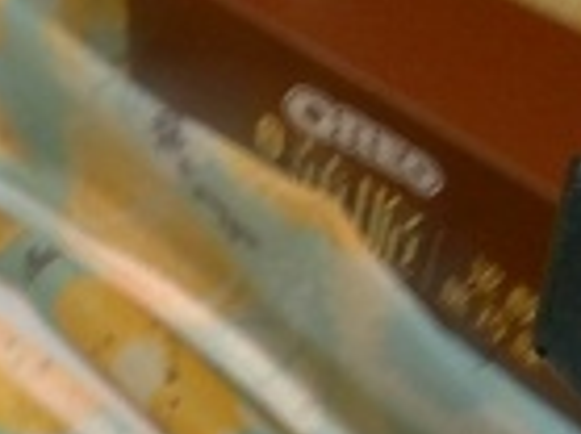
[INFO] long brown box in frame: Yes
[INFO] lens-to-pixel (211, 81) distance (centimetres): 23
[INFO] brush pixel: No brush visible
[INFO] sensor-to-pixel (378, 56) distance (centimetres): 20
